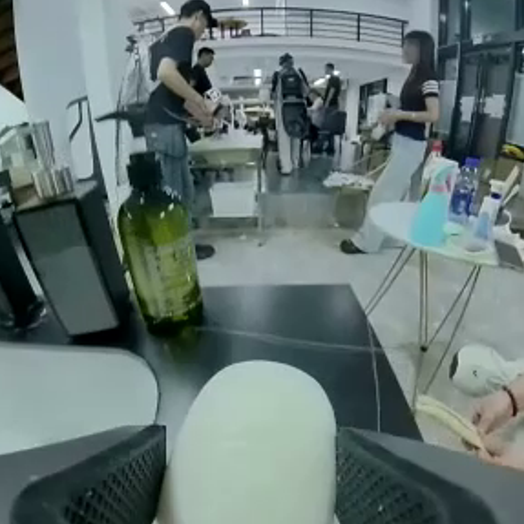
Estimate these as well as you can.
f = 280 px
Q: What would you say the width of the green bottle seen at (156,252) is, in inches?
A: Probably around 2.2 in.
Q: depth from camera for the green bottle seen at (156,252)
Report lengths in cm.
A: I'd say 21.1 cm.
